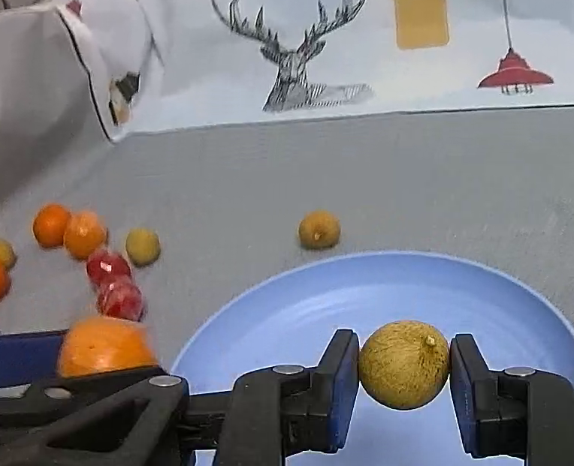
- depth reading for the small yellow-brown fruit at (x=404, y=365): 12.8 centimeters
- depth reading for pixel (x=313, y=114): 58.0 centimeters
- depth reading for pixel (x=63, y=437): 7.9 centimeters
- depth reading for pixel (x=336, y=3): 63.4 centimeters
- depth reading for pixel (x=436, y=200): 39.9 centimeters
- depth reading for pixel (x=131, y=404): 9.1 centimeters
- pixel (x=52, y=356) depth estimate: 19.6 centimeters
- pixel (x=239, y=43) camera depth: 66.9 centimeters
